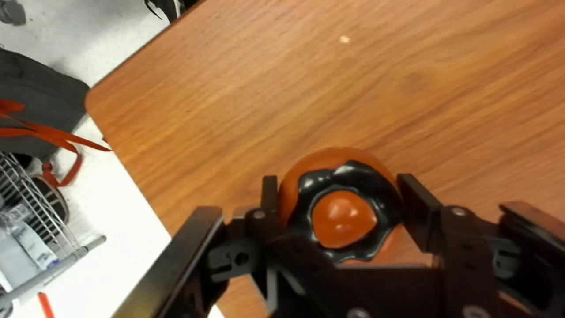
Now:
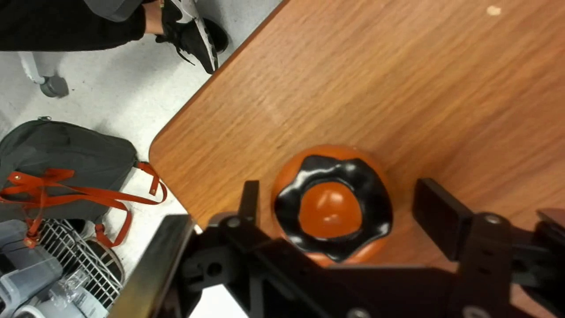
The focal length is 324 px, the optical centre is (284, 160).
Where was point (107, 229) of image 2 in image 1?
[55, 169]
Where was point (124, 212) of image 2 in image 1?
[74, 154]
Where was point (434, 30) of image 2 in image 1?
[305, 44]
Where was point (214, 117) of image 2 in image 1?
[141, 80]
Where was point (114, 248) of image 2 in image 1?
[60, 188]
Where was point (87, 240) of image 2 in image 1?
[33, 177]
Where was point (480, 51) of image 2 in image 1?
[332, 66]
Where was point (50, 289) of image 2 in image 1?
out of view
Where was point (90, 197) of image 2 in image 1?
[39, 134]
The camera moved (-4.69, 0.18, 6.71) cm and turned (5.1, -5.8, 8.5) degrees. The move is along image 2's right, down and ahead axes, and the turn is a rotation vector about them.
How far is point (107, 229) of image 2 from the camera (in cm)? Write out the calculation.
Match in image 1: (55, 169)
Lens distortion: small
Corrected for the turn = (55, 169) rotated by (-5.1, 5.8, -8.5) degrees = (104, 226)
Shift in x = 104 - 107 = -3 px, too small to triangulate
Depth ≈ 125.2 cm
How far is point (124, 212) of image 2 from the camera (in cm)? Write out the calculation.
Match in image 1: (74, 154)
Lens distortion: small
Corrected for the turn = (74, 154) rotated by (-5.1, 5.8, -8.5) degrees = (120, 210)
Shift in x = 120 - 124 = -4 px, too small to triangulate
Depth ≈ 122.1 cm
